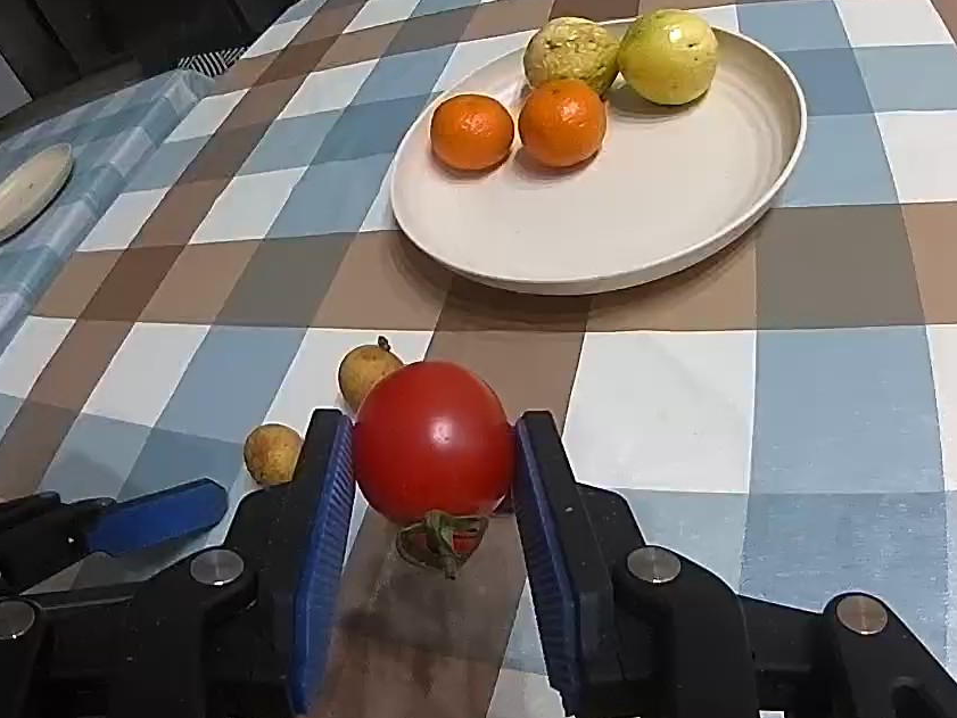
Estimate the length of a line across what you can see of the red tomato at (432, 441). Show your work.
Real span ≈ 2.9 cm
Edges: (421, 361), (442, 512)
Apparent span = √((442 - 421)² + (512 - 361)²) = 152 px
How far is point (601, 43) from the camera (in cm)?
34.6
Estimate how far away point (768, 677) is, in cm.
6.3
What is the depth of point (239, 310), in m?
0.366
